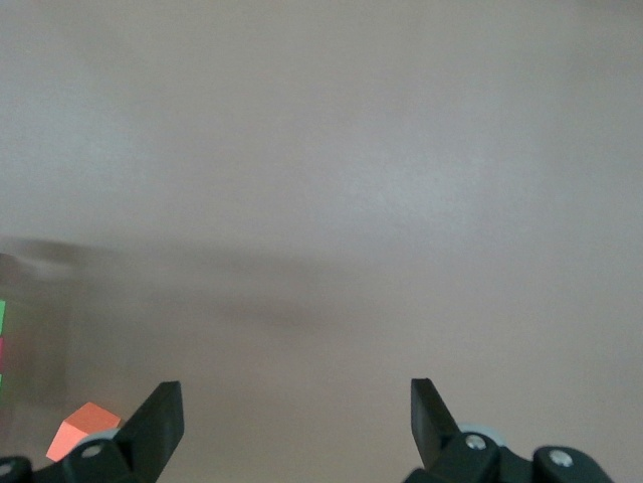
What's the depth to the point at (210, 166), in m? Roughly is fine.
0.59 m.
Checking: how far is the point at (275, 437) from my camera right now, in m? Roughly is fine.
0.62 m.
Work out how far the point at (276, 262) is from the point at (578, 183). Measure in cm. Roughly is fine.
45 cm.
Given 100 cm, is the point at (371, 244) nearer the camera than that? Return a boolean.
True
